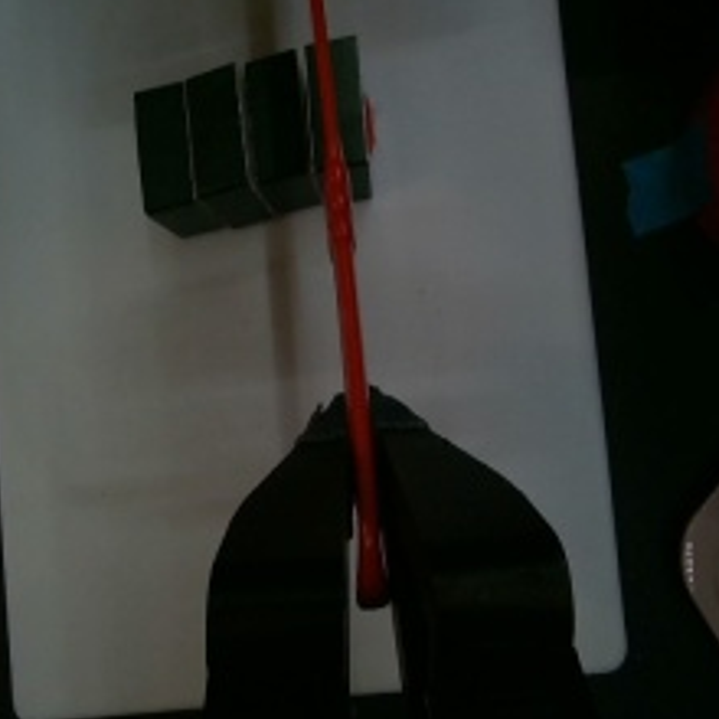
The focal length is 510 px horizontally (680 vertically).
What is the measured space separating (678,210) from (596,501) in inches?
3.51

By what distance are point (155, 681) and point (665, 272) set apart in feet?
0.80

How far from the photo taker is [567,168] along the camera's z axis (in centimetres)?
20.3

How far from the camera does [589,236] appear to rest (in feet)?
0.66

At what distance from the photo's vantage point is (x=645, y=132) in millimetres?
201

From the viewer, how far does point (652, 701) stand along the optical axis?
0.659ft

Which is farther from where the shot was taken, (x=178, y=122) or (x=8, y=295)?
(x=8, y=295)

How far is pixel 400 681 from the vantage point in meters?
0.21

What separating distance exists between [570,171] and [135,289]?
18.2 centimetres

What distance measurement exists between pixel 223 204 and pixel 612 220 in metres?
0.15

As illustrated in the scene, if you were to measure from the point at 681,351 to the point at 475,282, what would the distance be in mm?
81

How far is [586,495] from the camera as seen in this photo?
0.663ft

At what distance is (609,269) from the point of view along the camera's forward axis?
0.20m

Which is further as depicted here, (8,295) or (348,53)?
(8,295)

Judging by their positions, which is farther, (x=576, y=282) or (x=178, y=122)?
(x=576, y=282)

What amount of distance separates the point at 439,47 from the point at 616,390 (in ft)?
0.41

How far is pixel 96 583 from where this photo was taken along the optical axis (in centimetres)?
21.5

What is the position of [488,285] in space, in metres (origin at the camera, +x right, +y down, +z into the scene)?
(0.051, -0.022, 0.205)

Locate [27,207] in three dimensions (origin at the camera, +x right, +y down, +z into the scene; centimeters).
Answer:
(-14.6, -5.0, 21.7)

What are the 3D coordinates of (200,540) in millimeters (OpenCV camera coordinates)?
(-67, 57, 212)

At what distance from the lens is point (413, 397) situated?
0.21 metres
